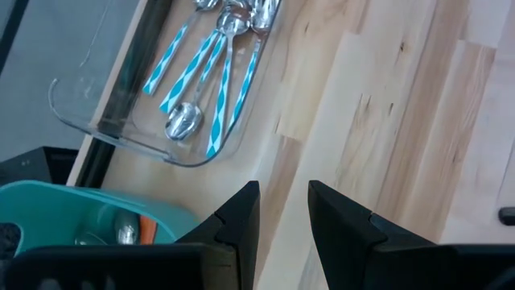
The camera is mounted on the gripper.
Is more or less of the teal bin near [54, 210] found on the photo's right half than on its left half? Less
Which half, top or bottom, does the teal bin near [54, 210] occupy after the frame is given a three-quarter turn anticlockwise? Top
